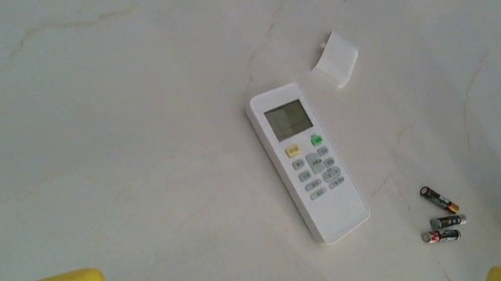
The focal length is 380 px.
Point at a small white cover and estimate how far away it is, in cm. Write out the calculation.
Position in the image: (337, 58)
Endpoints: (323, 50), (352, 71)
Size in pixels = sqrt((352 - 323)**2 + (71 - 50)**2) = 36 px
Actual size ~ 3.6 cm
Depth = focal length * actual size / size in pixels = 380 * 3.6 / 36 = 38.0 cm
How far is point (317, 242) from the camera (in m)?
0.296
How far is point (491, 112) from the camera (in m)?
0.468
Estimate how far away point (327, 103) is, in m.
0.349
